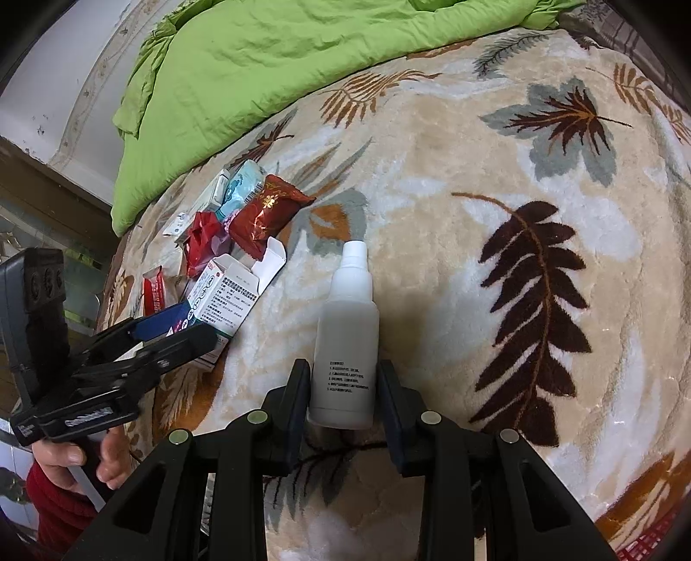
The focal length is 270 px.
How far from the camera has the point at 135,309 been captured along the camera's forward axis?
0.343 meters

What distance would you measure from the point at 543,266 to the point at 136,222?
0.823 m

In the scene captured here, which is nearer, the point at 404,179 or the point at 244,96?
the point at 404,179

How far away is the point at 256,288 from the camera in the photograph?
0.193m

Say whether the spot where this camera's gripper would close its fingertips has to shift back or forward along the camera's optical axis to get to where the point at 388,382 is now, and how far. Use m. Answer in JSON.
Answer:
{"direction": "back", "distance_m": 0.029}

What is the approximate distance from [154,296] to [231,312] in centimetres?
13.1

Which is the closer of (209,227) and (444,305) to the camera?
(444,305)

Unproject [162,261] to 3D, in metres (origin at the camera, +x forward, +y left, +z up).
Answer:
(0.324, 0.261, 0.054)

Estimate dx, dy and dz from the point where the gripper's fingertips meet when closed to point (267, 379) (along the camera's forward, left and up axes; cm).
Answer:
(2.8, 4.7, -1.4)

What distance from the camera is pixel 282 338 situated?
6.49 inches

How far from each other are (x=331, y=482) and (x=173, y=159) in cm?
59.2

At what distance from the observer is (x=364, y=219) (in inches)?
6.59

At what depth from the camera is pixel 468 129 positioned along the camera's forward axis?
15.2 centimetres

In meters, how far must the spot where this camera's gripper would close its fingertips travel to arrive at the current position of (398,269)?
0.062

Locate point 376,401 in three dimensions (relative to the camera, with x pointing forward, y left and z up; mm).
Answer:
(110, -16, -45)

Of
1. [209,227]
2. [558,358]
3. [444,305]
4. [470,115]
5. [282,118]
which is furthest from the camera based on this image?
[282,118]

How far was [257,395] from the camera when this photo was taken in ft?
0.513

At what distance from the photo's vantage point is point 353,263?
0.138 meters

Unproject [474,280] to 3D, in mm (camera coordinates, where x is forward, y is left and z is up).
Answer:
(117, -65, 9)

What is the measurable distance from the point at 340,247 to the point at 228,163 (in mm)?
317

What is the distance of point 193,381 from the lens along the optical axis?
19.7 centimetres

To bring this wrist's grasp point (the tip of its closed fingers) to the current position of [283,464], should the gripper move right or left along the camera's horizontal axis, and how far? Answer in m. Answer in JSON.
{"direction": "left", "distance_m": 0.018}

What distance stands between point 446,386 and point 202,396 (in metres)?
0.181

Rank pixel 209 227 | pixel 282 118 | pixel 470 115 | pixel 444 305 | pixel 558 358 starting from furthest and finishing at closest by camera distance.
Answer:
pixel 282 118 → pixel 209 227 → pixel 470 115 → pixel 444 305 → pixel 558 358

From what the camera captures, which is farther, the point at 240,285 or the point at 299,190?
the point at 299,190

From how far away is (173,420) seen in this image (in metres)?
0.194

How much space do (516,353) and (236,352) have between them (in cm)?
17.6
